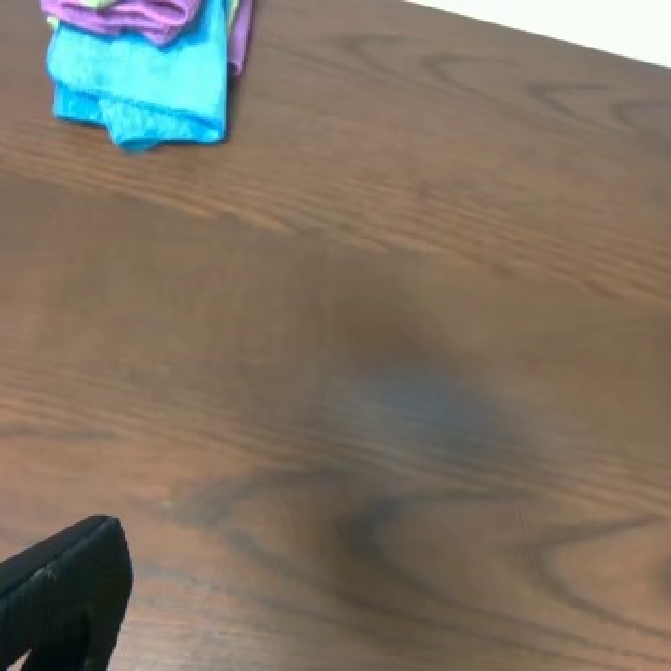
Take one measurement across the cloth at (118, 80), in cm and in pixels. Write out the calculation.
True size ≈ 12.9 cm
Edges: (57, 87), (227, 69)
Size in pixels = √((227 - 57)² + (87 - 69)²) = 171 px
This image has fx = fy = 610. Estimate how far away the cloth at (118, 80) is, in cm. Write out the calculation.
Depth = focal length · true size / size in pixels = 610 · 12.9 / 171 = 46.0 cm
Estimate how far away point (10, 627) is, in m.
0.068
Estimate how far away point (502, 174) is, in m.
0.549
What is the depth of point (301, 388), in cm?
40.8
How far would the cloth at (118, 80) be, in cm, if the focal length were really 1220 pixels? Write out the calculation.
Depth = focal length · true size / size in pixels = 1220 · 12.9 / 171 = 92.0 cm
